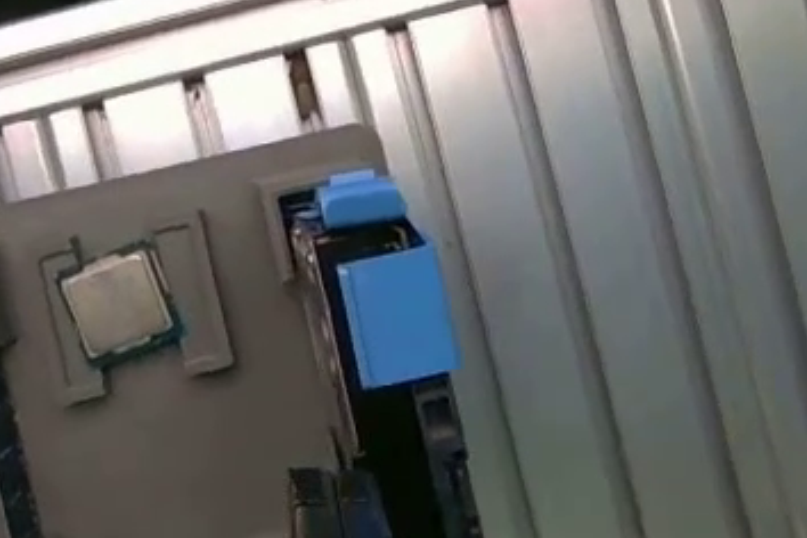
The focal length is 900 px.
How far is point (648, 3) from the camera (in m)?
0.34
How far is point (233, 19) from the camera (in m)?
0.35
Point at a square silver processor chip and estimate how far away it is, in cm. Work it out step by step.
Pixel: (117, 292)
Edge pixels: (101, 257), (135, 347)
Span in pixels = √((135 - 101)² + (347 - 257)²) = 96 px
Real span ≈ 3.4 cm
Depth = focal length · real span / span in pixels = 900 · 3.4 / 96 = 31.9 cm
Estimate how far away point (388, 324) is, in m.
0.18
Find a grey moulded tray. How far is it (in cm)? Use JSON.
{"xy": [67, 470], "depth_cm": 33.4}
